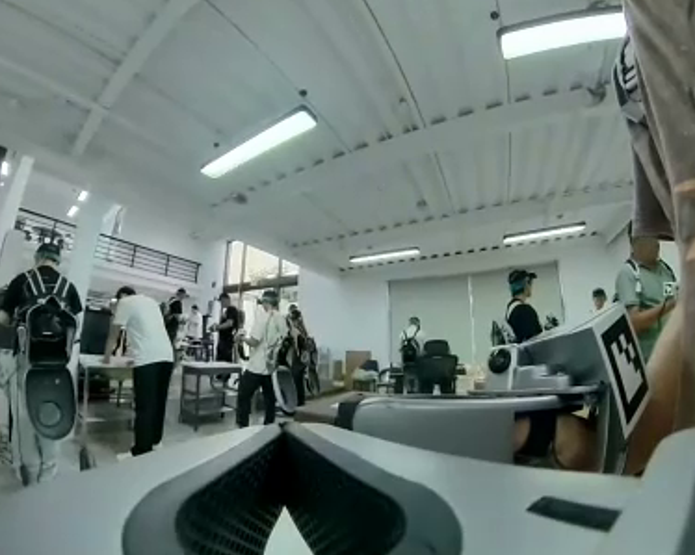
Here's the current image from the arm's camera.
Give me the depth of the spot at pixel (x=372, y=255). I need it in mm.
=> 4746
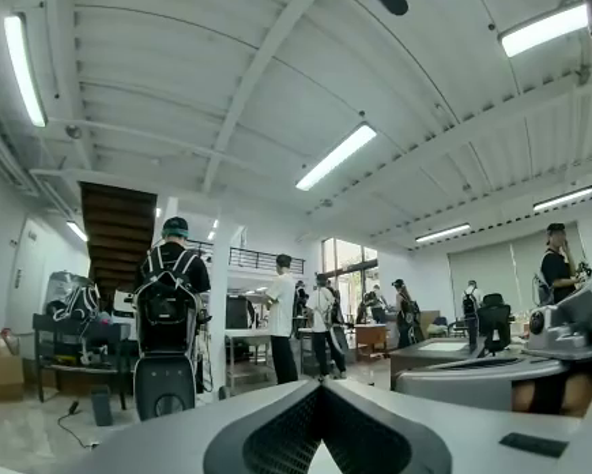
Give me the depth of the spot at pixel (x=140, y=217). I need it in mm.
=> 3154
